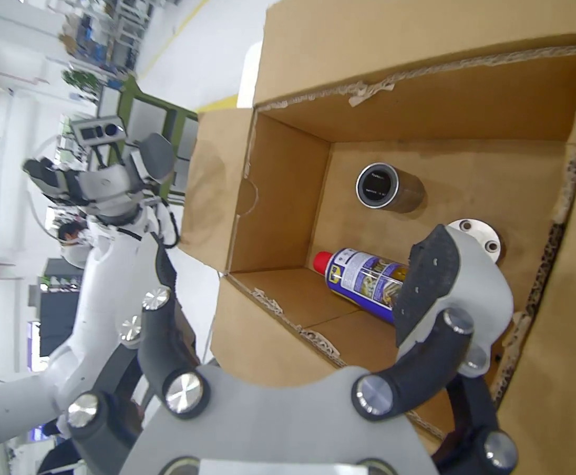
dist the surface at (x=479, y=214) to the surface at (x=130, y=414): 12.5in
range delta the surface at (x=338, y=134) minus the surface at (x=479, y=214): 3.7in
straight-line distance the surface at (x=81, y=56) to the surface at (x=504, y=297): 231.8in
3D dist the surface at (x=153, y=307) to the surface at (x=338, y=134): 13.2in
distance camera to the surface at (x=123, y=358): 3.1in
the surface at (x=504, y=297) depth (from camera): 2.7in
